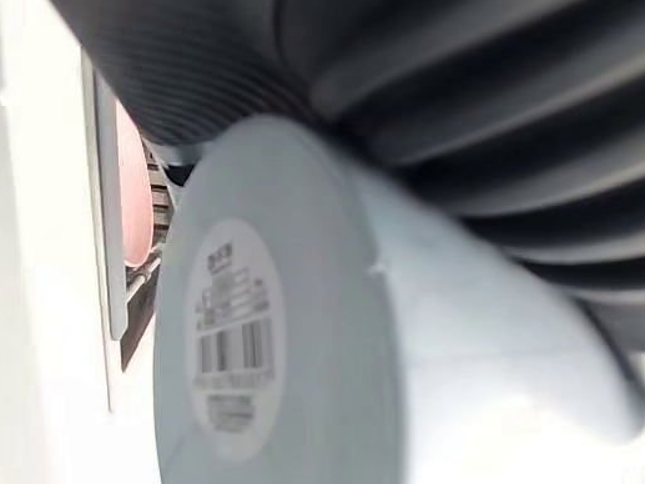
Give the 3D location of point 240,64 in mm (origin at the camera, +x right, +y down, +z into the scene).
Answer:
(-14, -31, 70)

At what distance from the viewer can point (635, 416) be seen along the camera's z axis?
0.06 meters

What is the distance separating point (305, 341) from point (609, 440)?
0.187 feet

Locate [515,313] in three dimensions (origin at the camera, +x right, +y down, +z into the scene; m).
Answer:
(0.031, 0.012, 0.058)

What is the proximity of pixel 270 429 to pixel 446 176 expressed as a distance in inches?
2.08

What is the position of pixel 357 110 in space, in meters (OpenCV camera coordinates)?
(0.006, -0.021, 0.062)

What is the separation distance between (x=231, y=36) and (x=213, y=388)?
2.64 inches

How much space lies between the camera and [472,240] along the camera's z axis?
0.199 ft

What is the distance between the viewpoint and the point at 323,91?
0.06 metres

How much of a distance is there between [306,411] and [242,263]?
30mm

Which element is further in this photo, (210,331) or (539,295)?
(210,331)

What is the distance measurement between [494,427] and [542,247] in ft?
0.09

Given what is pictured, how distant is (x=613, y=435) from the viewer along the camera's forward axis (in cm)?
6.2

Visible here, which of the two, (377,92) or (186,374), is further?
(186,374)

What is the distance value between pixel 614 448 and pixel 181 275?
97 millimetres

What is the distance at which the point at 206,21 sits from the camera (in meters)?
0.07

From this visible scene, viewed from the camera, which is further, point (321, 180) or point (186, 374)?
point (186, 374)

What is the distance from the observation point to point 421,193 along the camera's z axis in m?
0.06

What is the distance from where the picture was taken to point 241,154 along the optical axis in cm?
7.6

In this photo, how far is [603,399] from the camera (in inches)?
2.44

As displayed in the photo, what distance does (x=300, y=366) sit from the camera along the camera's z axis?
0.06 meters
